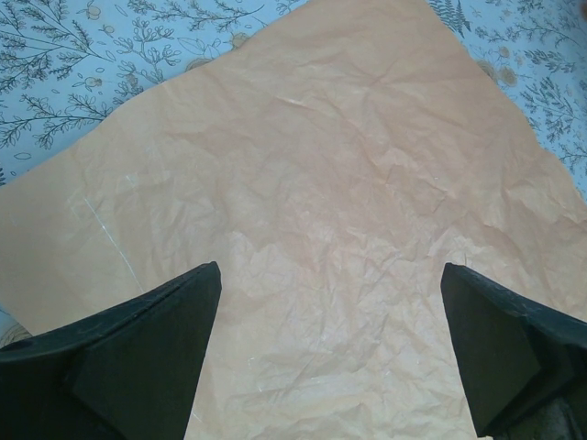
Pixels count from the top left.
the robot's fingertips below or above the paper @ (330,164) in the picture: below
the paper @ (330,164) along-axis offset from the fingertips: 21.9 centimeters
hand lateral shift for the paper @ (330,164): 0.5 centimeters to the left
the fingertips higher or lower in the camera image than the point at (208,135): lower
